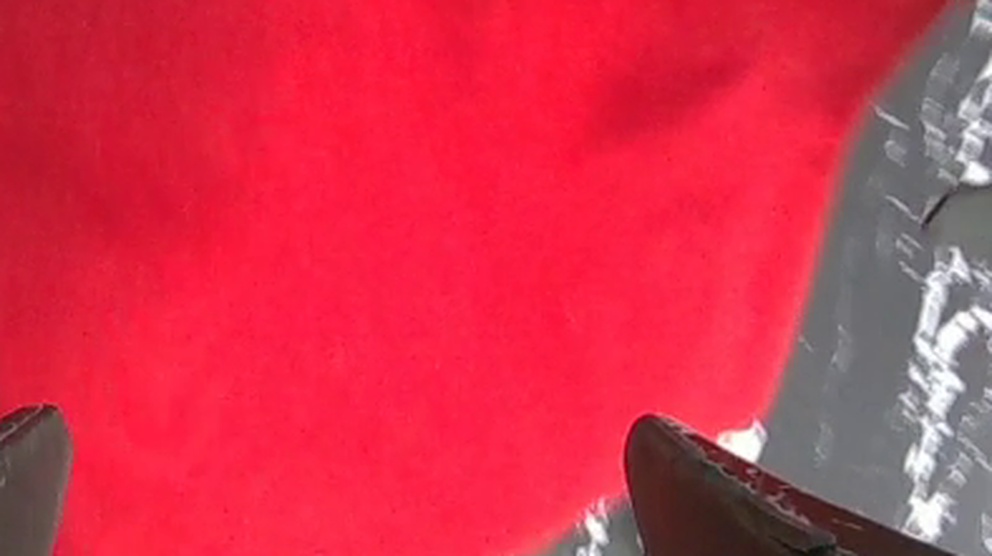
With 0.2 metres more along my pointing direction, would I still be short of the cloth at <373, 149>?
nope
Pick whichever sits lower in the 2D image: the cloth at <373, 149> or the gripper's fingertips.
the gripper's fingertips
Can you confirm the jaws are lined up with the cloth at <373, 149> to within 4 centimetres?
yep
